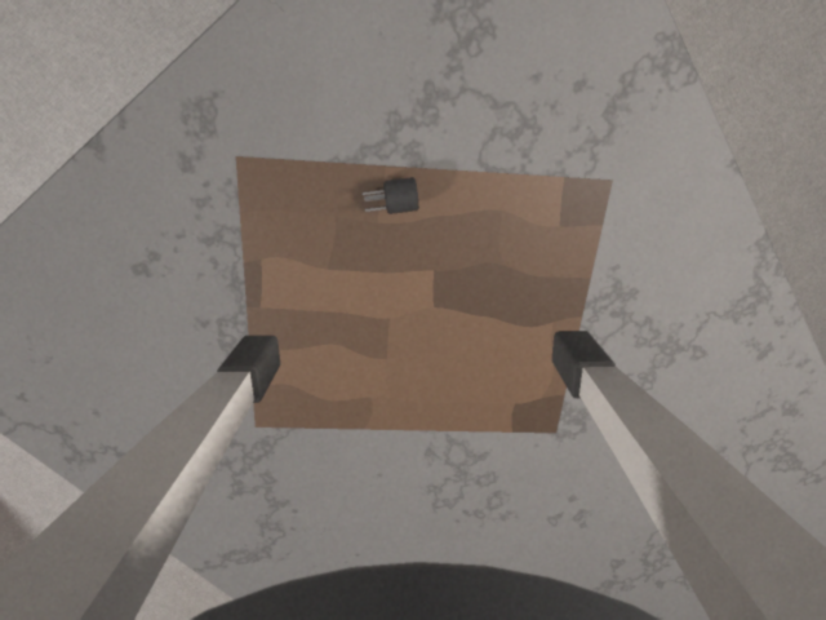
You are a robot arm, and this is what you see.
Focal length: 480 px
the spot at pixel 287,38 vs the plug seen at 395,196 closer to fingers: plug seen at 395,196
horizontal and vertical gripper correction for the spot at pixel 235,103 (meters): 0.133 left and 0.072 up
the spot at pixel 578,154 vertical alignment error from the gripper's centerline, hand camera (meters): 0.035 up
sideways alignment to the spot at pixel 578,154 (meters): 0.134 right
